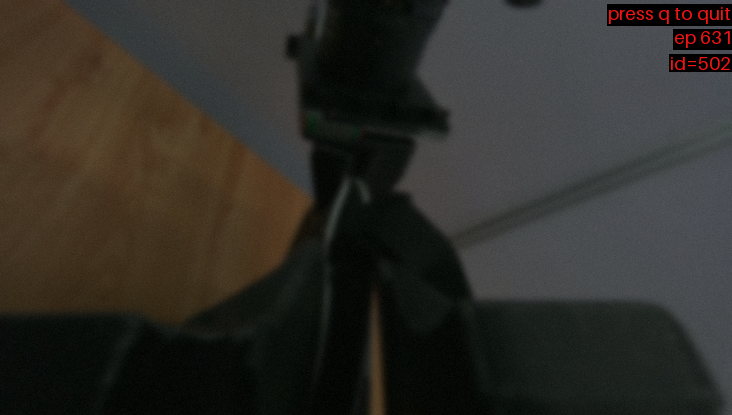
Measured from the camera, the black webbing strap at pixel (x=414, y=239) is 13.1 cm away.
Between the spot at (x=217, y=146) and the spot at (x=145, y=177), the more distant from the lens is the spot at (x=217, y=146).
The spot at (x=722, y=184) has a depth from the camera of 55.7 cm.
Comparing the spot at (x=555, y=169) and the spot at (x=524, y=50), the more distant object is the spot at (x=555, y=169).
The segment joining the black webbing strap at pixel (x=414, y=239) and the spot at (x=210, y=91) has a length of 40.9 cm.
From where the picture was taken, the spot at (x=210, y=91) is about 45.1 cm away.
